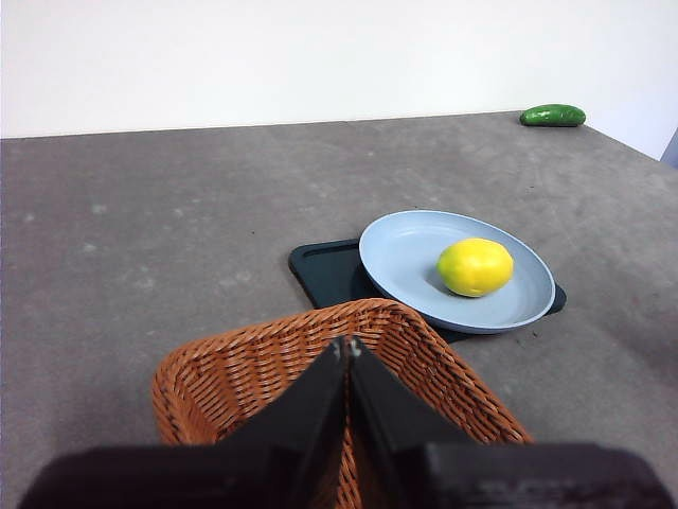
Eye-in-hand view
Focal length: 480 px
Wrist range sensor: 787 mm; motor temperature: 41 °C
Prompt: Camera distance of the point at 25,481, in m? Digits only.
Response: 0.289

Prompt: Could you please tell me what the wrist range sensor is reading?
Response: The wrist range sensor is reading 787 mm.

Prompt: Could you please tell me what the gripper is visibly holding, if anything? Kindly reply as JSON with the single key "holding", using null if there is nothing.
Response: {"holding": null}

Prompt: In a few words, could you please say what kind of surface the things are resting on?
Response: A grey, tabletop-like surface.

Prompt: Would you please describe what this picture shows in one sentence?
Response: A dark gripper is positioned over a brown woven basket, with a yellow lemon-like item on a light blue plate atop a black object, and a green cucumber farther back on a grey surface.

